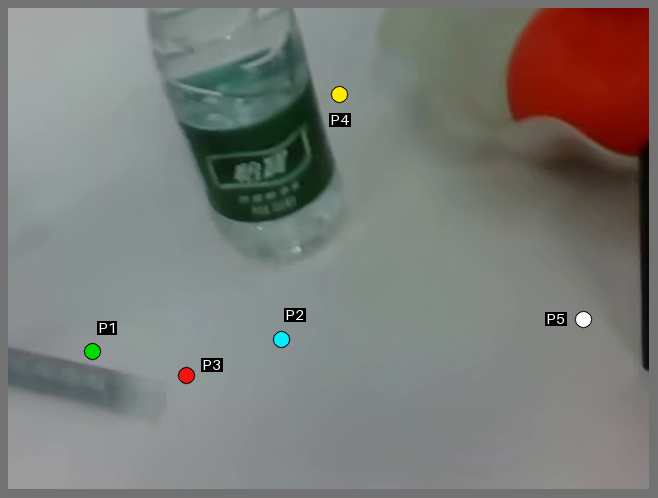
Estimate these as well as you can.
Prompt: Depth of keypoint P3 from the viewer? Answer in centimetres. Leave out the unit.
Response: 42.9

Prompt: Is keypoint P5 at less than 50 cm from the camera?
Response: Yes

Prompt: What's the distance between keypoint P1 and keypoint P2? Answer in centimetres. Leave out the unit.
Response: 8.5

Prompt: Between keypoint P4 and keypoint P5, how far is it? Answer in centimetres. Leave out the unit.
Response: 19.5

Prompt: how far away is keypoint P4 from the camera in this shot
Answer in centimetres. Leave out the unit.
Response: 54.0

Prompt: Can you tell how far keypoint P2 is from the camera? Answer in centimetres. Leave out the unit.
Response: 43.1

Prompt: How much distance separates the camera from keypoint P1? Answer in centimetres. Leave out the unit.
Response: 44.8

